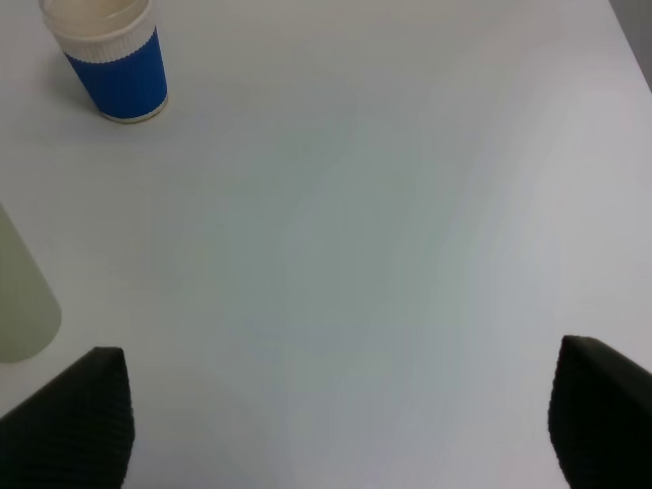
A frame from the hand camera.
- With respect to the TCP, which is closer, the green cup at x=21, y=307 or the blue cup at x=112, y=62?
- The green cup
